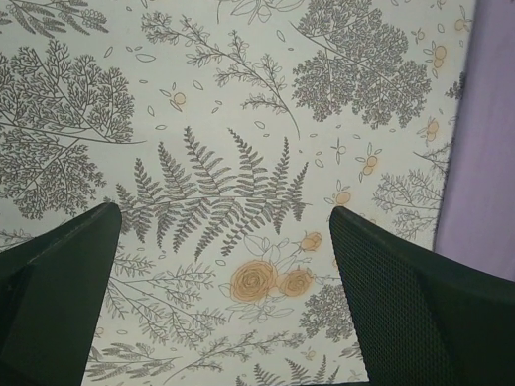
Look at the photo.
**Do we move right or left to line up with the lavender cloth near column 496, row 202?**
right

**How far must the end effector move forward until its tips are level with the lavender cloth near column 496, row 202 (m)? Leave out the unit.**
0.132

